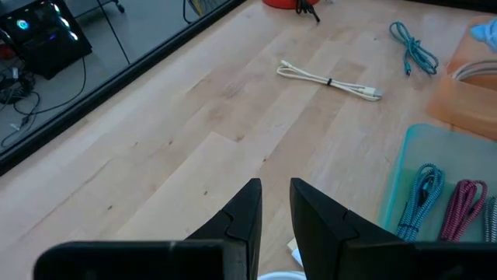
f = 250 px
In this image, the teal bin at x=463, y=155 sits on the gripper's right.
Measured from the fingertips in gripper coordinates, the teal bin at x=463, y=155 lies 25.7 cm right, 6.6 cm down and 19.3 cm forward.
